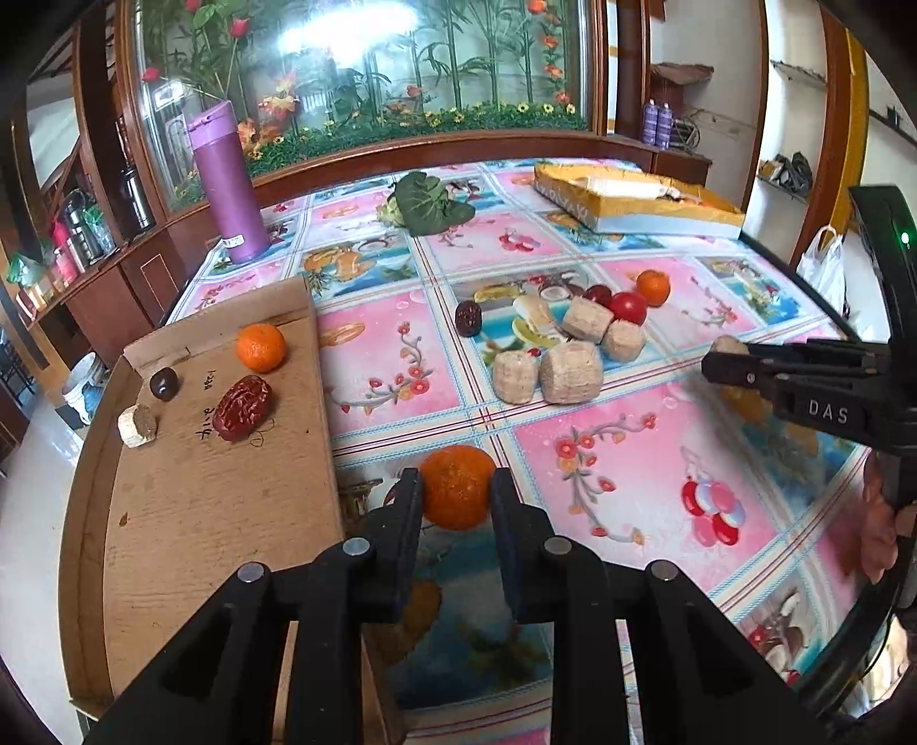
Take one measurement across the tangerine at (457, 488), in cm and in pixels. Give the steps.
Physical size ≈ 3.2 cm
Opposite edges: (457, 444), (457, 531)
Apparent size = 531 − 444 = 87 px
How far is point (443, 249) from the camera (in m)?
0.339
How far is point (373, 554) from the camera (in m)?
0.075
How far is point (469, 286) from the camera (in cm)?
28.4
